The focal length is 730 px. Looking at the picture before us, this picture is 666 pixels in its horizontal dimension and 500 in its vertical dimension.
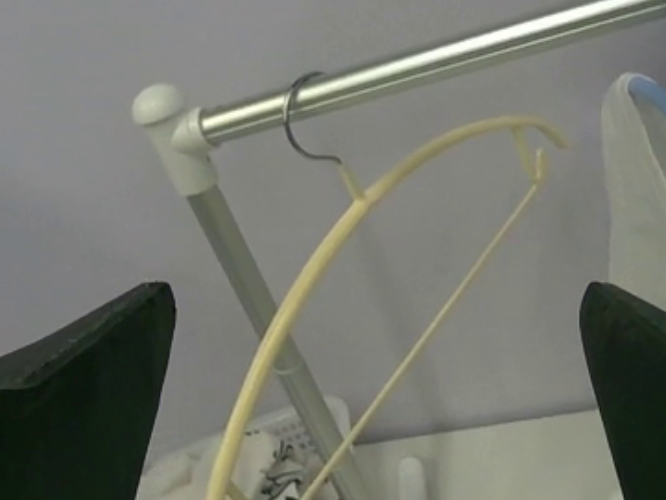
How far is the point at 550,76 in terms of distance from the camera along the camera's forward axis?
0.586 m

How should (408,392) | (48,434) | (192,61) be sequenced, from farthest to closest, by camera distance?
(408,392), (192,61), (48,434)

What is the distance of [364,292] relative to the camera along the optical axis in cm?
76.7

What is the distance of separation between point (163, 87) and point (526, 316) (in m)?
0.482

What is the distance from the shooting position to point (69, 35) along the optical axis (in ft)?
2.154

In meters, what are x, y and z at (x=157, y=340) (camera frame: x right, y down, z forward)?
(-0.034, 0.017, 0.145)

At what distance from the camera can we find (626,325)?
123 millimetres

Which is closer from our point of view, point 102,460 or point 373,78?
point 102,460

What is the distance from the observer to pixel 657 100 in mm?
389

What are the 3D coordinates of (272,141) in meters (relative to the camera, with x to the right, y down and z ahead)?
(-0.056, -0.102, 0.677)

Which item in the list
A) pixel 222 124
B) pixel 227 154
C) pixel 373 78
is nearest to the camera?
pixel 373 78

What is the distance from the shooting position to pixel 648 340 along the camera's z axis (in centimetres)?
11.2

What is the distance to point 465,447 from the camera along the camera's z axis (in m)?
0.838

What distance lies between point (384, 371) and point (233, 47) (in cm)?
40.4

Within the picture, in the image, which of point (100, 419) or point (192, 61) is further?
point (192, 61)

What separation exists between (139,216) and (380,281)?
260mm

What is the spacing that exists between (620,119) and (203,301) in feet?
1.658

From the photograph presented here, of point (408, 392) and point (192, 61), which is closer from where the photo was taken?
point (192, 61)

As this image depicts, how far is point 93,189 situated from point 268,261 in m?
0.193

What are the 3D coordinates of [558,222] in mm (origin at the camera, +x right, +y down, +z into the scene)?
(213, -26, 668)

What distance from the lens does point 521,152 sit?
24.88 inches

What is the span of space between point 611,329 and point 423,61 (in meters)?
0.245

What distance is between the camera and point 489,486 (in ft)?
2.573
